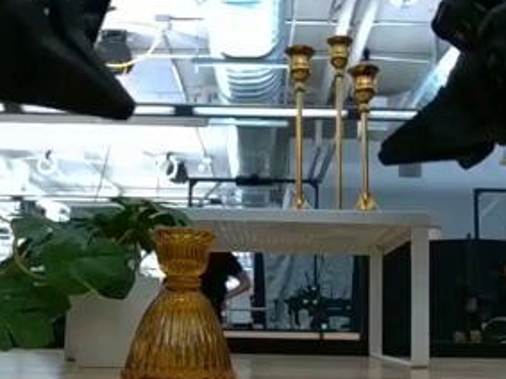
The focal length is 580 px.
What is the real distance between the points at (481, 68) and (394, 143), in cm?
7.2
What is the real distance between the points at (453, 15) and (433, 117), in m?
0.081
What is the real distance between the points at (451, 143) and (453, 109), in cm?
2.4
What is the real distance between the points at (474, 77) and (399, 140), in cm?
6.1
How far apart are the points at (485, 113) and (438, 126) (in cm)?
3.1
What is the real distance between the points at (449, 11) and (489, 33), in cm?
7.0
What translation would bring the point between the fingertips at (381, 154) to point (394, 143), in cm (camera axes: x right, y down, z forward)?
0.5, -0.4, -1.7
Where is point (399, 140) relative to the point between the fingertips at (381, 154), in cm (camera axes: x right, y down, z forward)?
0.9, -0.7, -1.8
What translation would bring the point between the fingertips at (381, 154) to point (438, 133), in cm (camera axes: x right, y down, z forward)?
3.3, -0.9, -2.7
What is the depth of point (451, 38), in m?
0.443
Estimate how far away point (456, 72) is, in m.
0.389
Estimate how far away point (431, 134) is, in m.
0.401
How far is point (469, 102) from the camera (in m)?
0.398
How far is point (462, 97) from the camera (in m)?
0.399
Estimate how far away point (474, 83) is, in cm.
37.7
